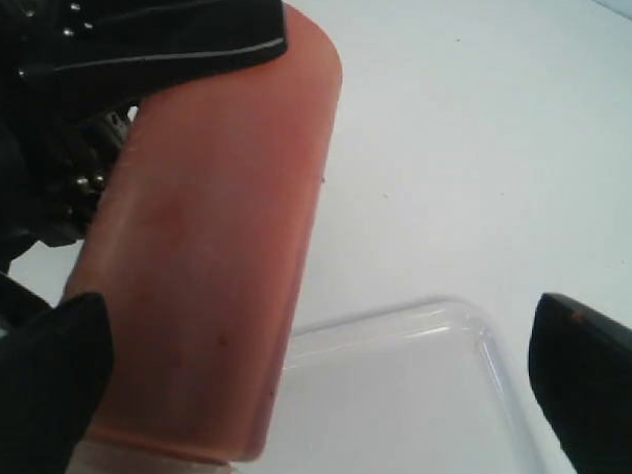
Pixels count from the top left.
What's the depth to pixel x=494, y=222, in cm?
It's about 36.2 centimeters away.
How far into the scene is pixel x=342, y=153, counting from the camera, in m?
Around 0.435 meters.
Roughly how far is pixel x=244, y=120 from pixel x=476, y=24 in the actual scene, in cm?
My estimate is 43.2 centimeters.
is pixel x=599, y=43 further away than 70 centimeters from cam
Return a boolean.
false
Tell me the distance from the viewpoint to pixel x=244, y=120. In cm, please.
13.2 centimeters, roughly.
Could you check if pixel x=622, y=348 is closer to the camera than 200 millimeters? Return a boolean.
true
